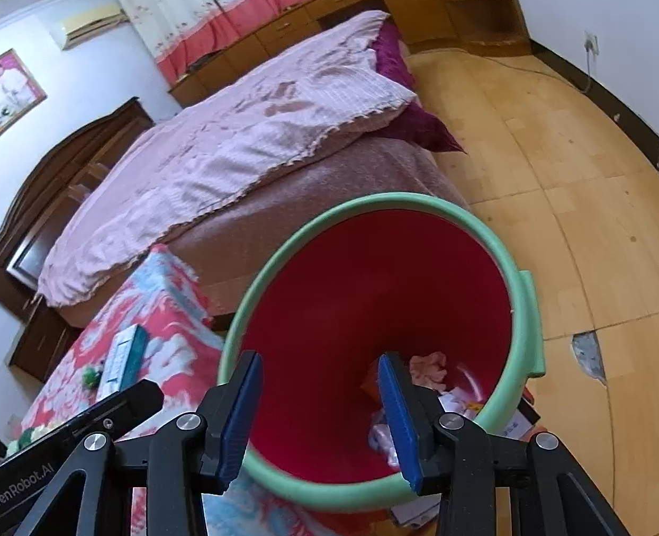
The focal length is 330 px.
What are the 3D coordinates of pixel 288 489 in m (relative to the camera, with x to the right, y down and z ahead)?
(-0.023, 0.124, 0.152)

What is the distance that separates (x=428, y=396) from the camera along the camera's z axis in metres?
0.088

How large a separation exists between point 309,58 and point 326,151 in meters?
0.860

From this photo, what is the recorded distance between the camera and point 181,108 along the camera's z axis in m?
2.915

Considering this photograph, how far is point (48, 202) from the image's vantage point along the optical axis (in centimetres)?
158.3

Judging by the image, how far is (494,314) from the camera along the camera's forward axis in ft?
0.835

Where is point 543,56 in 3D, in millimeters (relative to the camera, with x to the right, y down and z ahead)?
(1247, -1233, 1300)

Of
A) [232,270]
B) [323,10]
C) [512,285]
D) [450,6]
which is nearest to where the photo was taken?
[512,285]

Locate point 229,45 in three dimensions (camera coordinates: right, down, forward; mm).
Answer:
(-917, -2089, 2445)

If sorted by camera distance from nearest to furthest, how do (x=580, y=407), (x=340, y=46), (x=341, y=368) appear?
(x=341, y=368)
(x=580, y=407)
(x=340, y=46)

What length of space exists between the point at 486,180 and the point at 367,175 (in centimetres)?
64.4

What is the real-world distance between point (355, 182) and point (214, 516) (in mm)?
536

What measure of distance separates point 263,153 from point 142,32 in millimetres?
3353

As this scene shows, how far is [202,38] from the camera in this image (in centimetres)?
243.3

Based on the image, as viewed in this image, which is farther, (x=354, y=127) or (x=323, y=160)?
(x=323, y=160)

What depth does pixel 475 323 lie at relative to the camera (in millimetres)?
310

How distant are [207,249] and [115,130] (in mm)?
2320

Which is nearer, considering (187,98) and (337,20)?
(337,20)

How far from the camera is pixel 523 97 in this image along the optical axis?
1.204 meters

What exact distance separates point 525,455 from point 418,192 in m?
0.555

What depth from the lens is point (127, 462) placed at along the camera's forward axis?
0.061m

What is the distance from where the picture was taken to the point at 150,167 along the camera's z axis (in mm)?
1458

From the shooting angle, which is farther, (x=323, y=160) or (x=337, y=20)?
(x=337, y=20)
